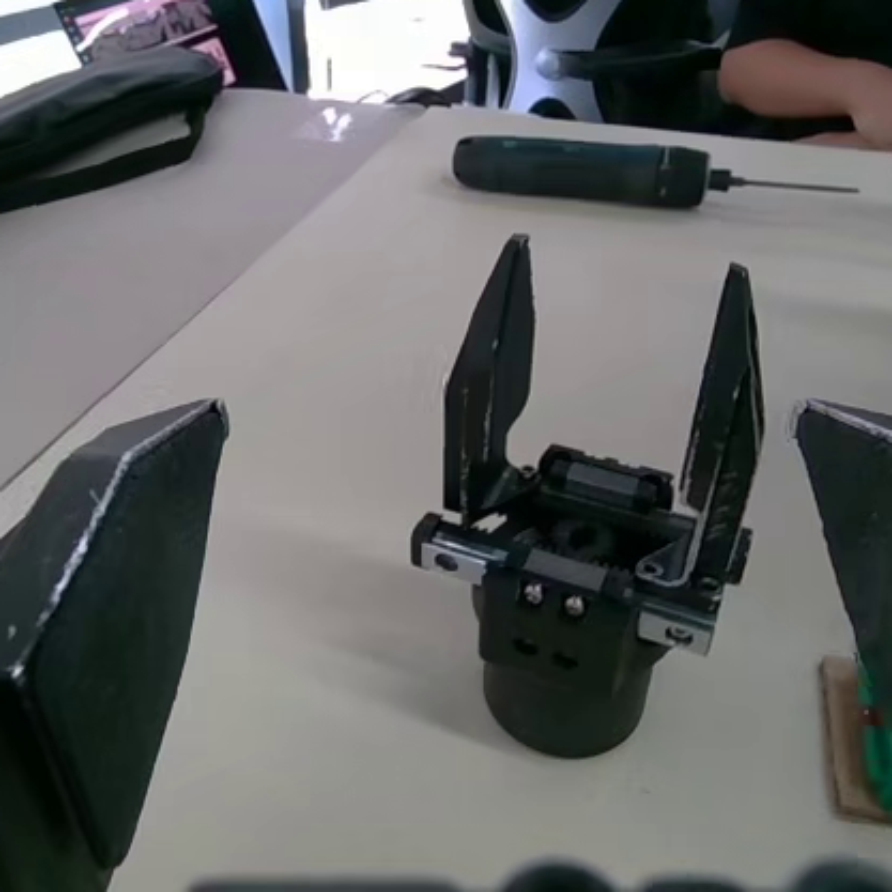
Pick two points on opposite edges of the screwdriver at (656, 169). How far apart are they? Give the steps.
True size: about 3.8 cm
Edges: (654, 205), (658, 145)
Size in pixels = sqrt((658 - 654)^2 + (205 - 145)^2) = 60 px
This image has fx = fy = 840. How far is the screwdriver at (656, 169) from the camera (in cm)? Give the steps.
Distance = focal length * true size / size in pixels = 840 * 3.8 / 60 = 53.2 cm
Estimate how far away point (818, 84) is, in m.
0.849
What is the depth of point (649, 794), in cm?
22.5
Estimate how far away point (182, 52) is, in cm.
74.9
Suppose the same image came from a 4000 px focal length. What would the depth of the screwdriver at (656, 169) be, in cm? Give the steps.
Distance = focal length * true size / size in pixels = 4000 * 3.8 / 60 = 253.3 cm
